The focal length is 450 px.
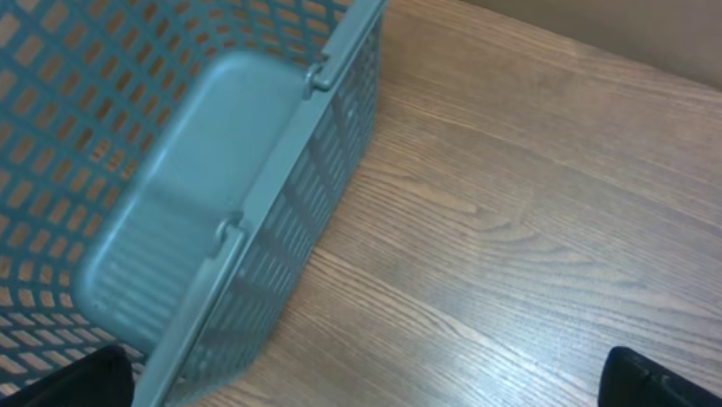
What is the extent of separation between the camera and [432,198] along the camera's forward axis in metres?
0.516

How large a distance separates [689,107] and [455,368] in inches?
15.99

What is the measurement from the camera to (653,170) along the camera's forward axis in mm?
501

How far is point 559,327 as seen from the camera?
1.499 feet

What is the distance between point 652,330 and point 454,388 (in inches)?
8.18

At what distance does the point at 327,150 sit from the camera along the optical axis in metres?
0.352

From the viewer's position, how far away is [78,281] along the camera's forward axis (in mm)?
484

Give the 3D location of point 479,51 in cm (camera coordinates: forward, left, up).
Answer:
(57.4, -15.0, 19.2)

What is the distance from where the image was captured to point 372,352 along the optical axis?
0.468m

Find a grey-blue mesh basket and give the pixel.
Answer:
(191, 200)

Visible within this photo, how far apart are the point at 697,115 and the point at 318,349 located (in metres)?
0.506

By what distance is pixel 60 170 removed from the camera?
432mm

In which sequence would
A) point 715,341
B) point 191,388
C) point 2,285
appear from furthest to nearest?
point 715,341
point 2,285
point 191,388

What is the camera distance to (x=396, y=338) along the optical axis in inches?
18.49

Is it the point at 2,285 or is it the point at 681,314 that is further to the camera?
the point at 681,314

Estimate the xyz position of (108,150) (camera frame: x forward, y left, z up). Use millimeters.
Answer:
(475, 268, 57)

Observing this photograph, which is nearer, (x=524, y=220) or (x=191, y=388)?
(x=191, y=388)

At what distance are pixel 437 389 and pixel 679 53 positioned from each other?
1.550 ft
